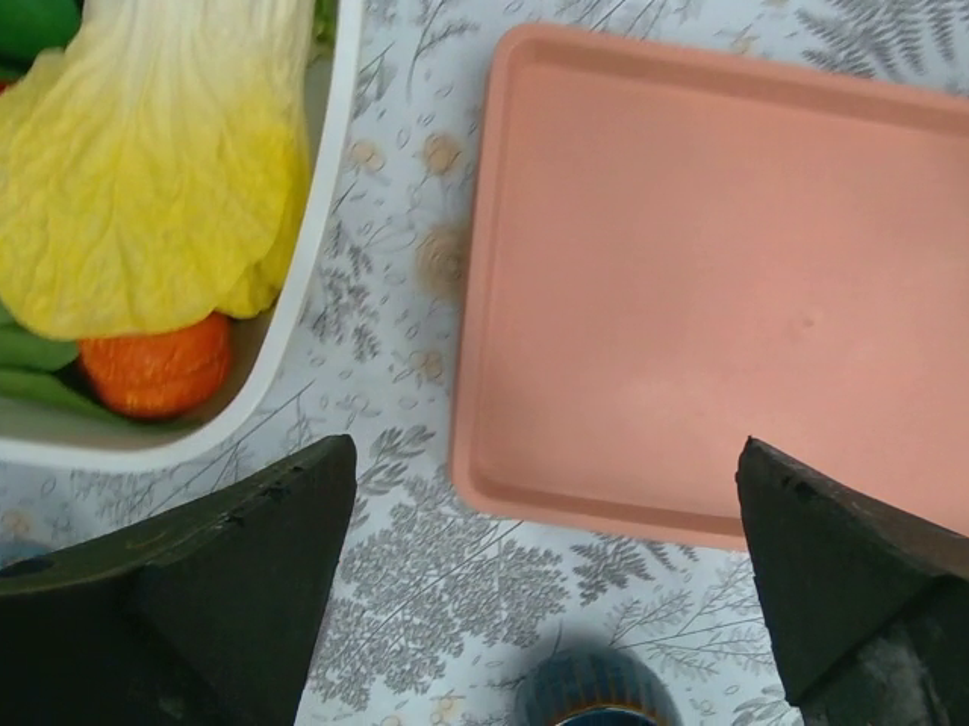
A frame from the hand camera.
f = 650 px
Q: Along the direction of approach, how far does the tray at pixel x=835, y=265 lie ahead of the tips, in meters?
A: 0.171 meters
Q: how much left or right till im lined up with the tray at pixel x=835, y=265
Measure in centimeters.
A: right 14.6 centimeters
